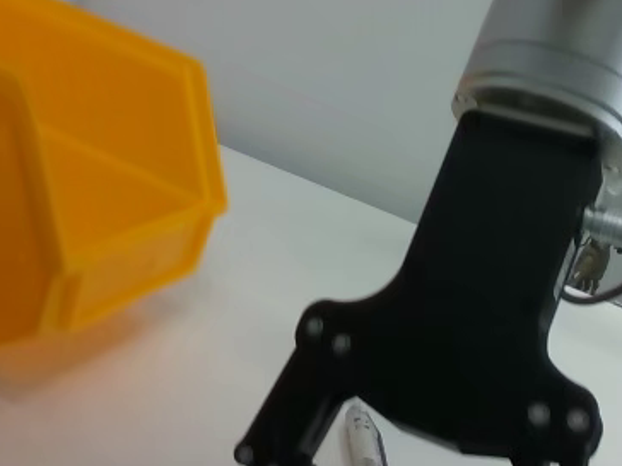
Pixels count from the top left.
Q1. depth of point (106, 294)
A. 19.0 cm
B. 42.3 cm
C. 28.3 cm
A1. B

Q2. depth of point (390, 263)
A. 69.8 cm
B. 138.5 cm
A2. A

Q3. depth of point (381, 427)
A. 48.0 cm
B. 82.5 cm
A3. A

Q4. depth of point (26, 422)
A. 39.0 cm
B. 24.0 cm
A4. A

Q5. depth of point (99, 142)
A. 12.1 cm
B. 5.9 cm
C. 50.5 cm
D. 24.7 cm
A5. C

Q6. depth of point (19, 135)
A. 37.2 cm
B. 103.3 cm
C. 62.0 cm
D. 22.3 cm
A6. A

